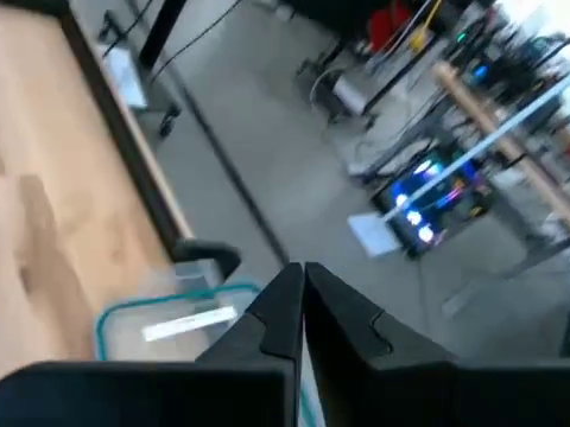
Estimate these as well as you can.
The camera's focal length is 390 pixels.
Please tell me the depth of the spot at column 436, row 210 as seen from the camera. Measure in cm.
242.8 cm
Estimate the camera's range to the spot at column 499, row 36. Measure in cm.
208.8 cm
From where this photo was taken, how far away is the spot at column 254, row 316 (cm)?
7.2 cm
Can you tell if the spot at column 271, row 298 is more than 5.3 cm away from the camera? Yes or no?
yes
